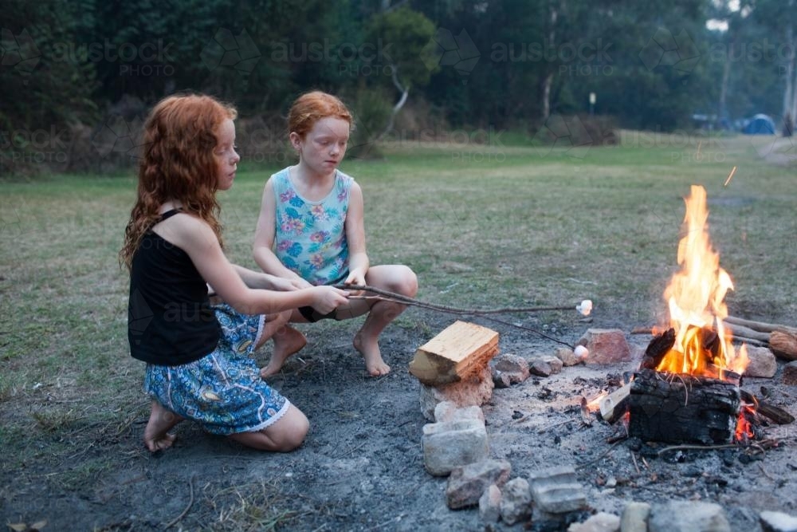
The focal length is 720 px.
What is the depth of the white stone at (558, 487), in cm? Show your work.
Opposite edges: (530, 491), (585, 491)
Real size ≈ 15.7 cm
Apparent size = 585 - 530 = 55 px
Distance = focal length * real size / apparent size = 720 * 15.7 / 55 = 205.5 cm
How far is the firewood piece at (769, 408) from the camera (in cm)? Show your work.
Opposite edges: (740, 394), (794, 420)
Real size ≈ 21.5 cm
Apparent size = sqrt((794 - 740)^2 + (420 - 394)^2) = 60 px
Distance = focal length * real size / apparent size = 720 * 21.5 / 60 = 258.0 cm
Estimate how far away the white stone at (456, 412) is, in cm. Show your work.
Opposite edges: (433, 412), (482, 412)
Real size ≈ 18.1 cm
Apparent size = 482 - 433 = 49 px
Distance = focal length * real size / apparent size = 720 * 18.1 / 49 = 266.0 cm
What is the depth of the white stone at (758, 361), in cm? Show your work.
Opposite edges: (760, 346), (760, 378)
Real size ≈ 13.5 cm
Apparent size = 378 - 346 = 32 px
Distance = focal length * real size / apparent size = 720 * 13.5 / 32 = 303.8 cm
